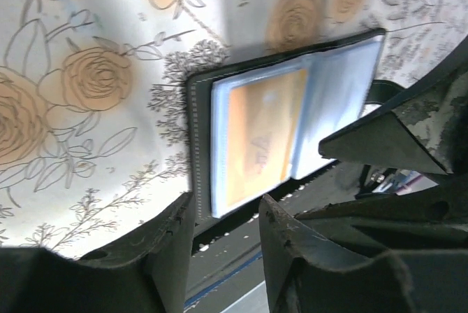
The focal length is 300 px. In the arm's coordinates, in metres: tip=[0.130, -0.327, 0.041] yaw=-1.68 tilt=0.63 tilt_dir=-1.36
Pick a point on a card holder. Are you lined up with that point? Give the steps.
Card holder: pixel (208, 120)
Where the gripper would land if it went straight down: (194, 166)
Offset right in the picture ~ 0.008 m
Offset up in the picture ~ 0.027 m
Picture right, in the arm's axes = (cos(yaw), sin(yaw)) = (cos(-1.68), sin(-1.68)) = (-0.109, -0.994)
Picture up, in the arm's axes = (-sin(yaw), cos(yaw)) = (0.994, -0.109)
Move = offset right * picture right + offset up * picture up = 0.008 * (-0.109, -0.994) + 0.027 * (0.994, -0.109) = (0.026, -0.011) m
Target = tip + move = (0.130, -0.327) + (0.026, -0.011) = (0.156, -0.338) m
Length of the move = sqrt(0.026**2 + (-0.011)**2) = 0.028 m
Lined up (within 0.02 m)? 0.028 >= 0.02, so no
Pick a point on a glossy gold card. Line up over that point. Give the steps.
Glossy gold card: pixel (265, 101)
Where the gripper would land if it went straight down: (194, 166)
Offset right in the picture ~ 0.044 m
Offset up in the picture ~ 0.028 m
Picture right, in the arm's axes = (cos(yaw), sin(yaw)) = (cos(-1.68), sin(-1.68)) = (-0.109, -0.994)
Picture up, in the arm's axes = (-sin(yaw), cos(yaw)) = (0.994, -0.109)
Move = offset right * picture right + offset up * picture up = 0.044 * (-0.109, -0.994) + 0.028 * (0.994, -0.109) = (0.023, -0.047) m
Target = tip + move = (0.130, -0.327) + (0.023, -0.047) = (0.153, -0.374) m
Length of the move = sqrt(0.023**2 + (-0.047)**2) = 0.052 m
Already lined up (within 0.02 m)? 0.052 >= 0.02, so no
